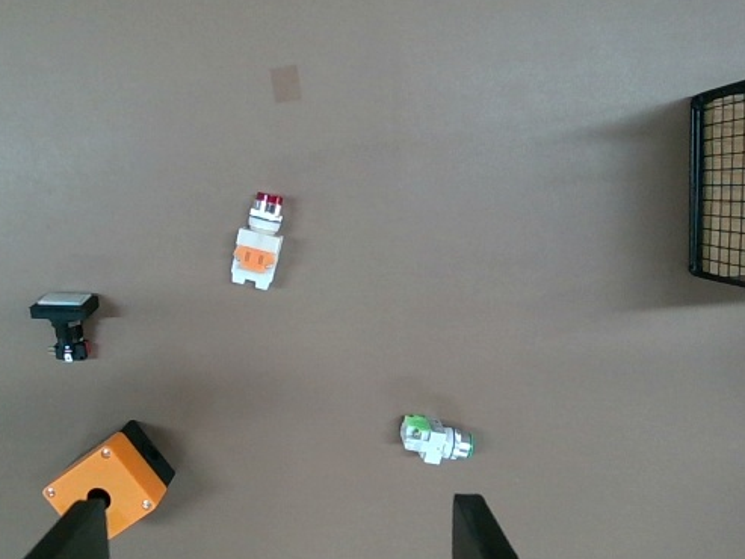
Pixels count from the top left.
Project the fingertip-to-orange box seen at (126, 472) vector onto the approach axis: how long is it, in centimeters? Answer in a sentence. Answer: Only counting the approach direction, the orange box seen at (126, 472) is forward of the fingertip plane by 33.4 cm.
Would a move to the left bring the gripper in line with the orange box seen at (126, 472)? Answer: yep
